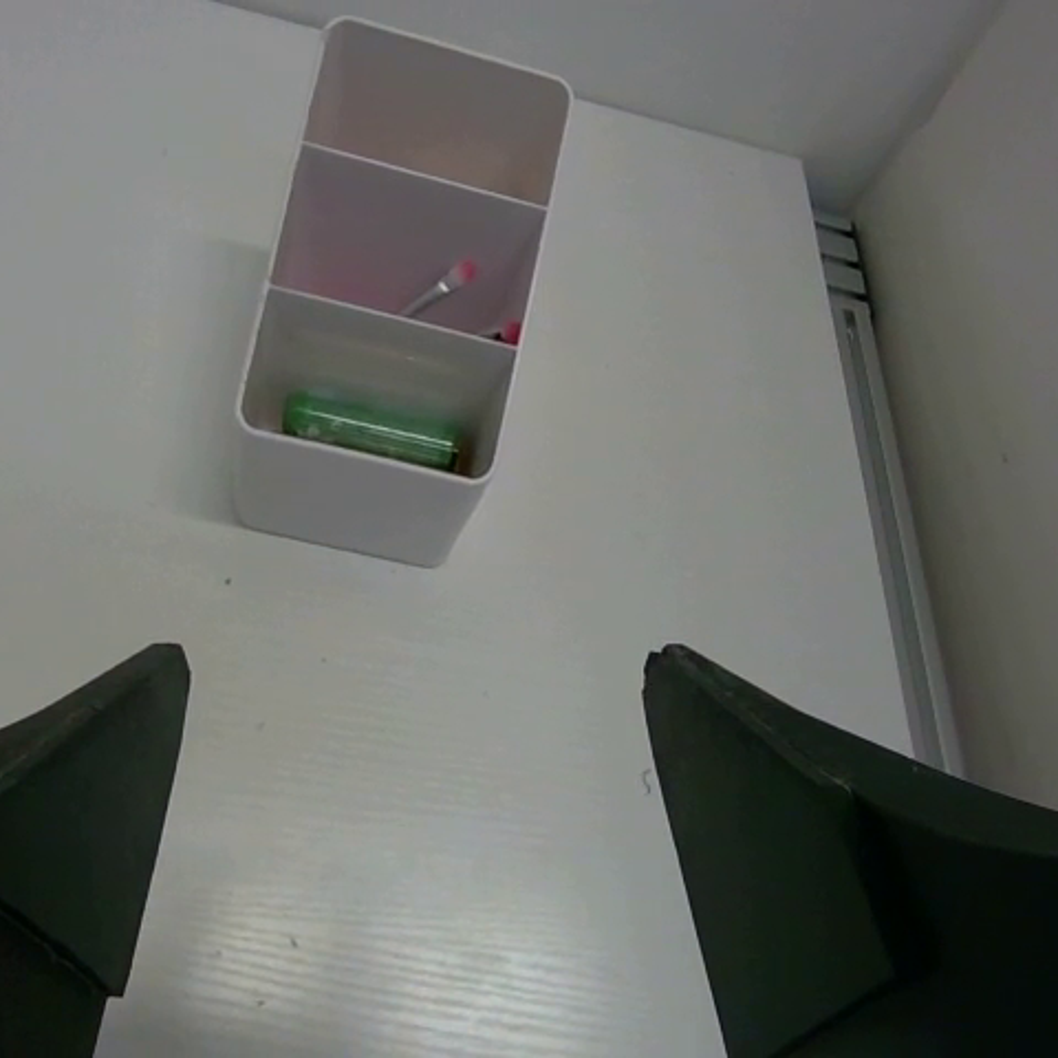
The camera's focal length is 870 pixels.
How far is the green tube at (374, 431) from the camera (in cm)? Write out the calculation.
Actual size ≈ 7.1 cm
Opposite edges: (286, 412), (460, 450)
Size in the image = sqrt((460 - 286)^2 + (450 - 412)^2) = 178 px
Distance from the camera = focal length * actual size / size in the image = 870 * 7.1 / 178 = 34.7 cm
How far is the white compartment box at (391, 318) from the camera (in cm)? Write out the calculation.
Actual size ≈ 19.5 cm
Opposite edges: (338, 547), (454, 47)
Size in the image = sqrt((454 - 338)^2 + (547 - 47)^2) = 513 px
Distance from the camera = focal length * actual size / size in the image = 870 * 19.5 / 513 = 33.1 cm
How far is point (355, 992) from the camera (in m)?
0.28
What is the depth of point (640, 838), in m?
0.33
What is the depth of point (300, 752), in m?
0.32
